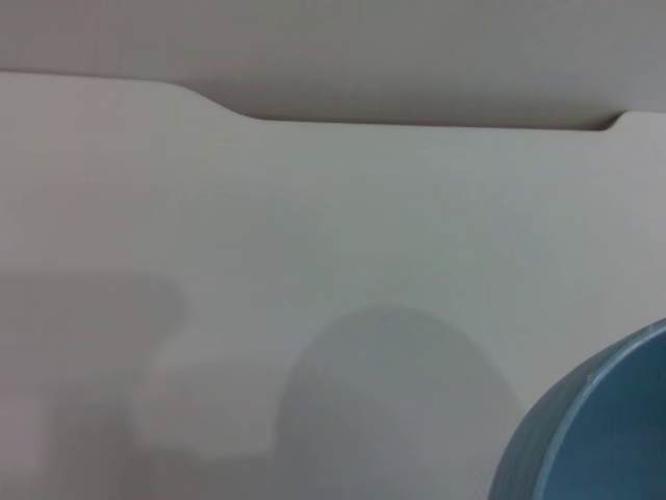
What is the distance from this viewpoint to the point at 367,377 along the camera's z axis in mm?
328

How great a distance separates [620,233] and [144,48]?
0.34 meters

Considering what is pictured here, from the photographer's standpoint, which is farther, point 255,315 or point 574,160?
point 574,160

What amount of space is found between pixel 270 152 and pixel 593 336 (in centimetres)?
22.8

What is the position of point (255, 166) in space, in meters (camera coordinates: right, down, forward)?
(-0.042, -0.051, 0.374)

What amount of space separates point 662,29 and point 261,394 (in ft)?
1.21

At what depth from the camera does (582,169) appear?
18.76 inches

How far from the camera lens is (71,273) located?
1.000 feet

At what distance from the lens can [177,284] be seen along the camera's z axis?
321 millimetres

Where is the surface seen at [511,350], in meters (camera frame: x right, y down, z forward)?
(0.107, 0.056, 0.367)

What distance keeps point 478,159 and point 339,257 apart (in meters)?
0.14

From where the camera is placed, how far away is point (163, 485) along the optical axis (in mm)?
273

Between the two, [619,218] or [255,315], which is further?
[619,218]

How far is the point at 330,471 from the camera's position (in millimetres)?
299

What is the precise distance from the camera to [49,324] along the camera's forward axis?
289 millimetres

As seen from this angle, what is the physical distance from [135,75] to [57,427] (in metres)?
0.20

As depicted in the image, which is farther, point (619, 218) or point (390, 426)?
point (619, 218)

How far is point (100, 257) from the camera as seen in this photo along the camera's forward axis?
0.31 metres

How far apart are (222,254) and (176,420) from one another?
0.09 metres

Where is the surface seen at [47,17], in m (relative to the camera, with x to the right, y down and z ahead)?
(-0.139, -0.118, 0.319)

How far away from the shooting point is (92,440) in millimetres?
272
